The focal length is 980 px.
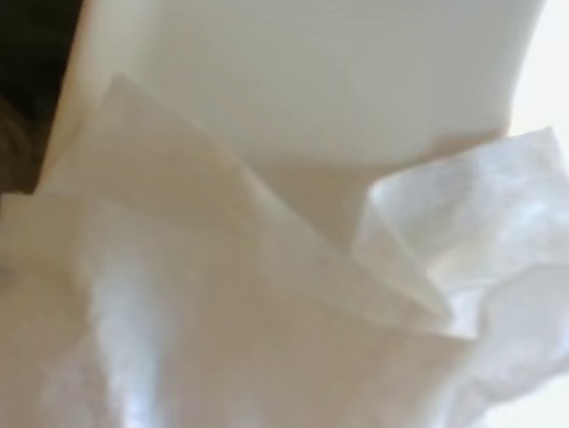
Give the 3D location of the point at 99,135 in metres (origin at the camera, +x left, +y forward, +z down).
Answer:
(0.046, 0.243, -0.020)

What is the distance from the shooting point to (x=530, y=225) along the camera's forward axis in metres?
0.241

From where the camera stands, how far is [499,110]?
0.818ft

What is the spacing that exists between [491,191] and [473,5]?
48 millimetres

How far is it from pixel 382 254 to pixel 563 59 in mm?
70

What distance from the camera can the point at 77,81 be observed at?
0.244m

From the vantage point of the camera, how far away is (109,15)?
0.244m

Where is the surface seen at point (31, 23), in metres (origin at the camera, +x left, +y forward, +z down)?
(0.194, 0.751, -0.146)

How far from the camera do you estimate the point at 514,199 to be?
24.0 centimetres

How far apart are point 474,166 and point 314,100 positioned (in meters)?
0.043

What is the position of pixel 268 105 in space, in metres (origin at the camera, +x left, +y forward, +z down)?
(0.004, 0.250, -0.027)

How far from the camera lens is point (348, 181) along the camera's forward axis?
24.8 cm

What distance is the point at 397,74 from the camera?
250mm

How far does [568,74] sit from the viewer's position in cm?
25.7

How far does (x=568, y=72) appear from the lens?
0.844 feet

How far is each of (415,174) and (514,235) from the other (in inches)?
1.08

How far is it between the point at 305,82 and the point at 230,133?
0.91 inches

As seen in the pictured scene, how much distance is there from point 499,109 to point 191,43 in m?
0.079
